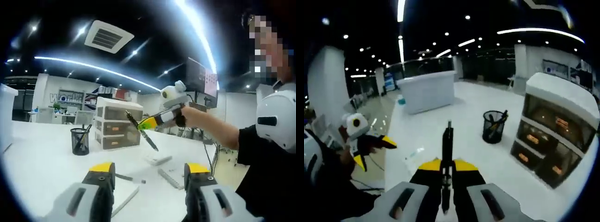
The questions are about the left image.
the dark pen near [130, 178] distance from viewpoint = 0.234 metres
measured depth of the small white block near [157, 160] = 0.356 metres
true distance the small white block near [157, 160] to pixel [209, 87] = 1.098 metres
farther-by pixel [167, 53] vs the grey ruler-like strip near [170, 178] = 2.196 metres
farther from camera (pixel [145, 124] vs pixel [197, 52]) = Pixel [197, 52]
